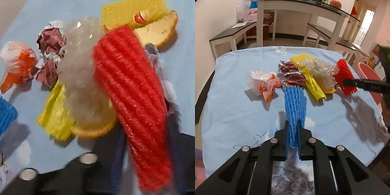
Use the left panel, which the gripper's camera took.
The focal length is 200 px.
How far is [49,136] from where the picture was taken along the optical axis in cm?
20.6

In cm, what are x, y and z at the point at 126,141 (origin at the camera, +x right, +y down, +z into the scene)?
(1.4, 2.3, 10.2)

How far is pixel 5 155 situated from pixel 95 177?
19.6 cm

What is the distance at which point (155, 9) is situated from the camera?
19.1 cm

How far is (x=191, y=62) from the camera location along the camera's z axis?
160 millimetres

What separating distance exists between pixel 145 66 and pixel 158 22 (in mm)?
109

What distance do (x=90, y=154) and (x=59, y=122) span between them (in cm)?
9.7

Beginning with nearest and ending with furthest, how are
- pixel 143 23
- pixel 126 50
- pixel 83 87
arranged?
pixel 126 50 < pixel 83 87 < pixel 143 23

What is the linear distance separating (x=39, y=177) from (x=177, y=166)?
0.183ft

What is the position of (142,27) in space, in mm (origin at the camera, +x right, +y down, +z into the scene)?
(45, -72, 196)

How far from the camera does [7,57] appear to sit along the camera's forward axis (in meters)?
0.247

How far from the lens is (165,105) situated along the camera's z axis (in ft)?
0.325

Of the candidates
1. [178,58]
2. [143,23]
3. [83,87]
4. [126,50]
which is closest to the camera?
[126,50]

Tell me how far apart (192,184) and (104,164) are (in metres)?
0.036

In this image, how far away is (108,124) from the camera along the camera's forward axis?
15.3 cm

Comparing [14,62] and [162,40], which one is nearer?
[162,40]

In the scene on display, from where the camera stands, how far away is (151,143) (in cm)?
9.7

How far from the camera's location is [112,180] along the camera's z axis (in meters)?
0.074

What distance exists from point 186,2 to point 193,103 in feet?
0.398

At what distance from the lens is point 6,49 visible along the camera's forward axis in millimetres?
257

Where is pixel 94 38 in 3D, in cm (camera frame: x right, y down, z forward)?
(-0.3, -4.4, 14.9)

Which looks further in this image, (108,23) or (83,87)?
(108,23)

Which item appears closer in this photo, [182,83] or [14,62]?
[182,83]
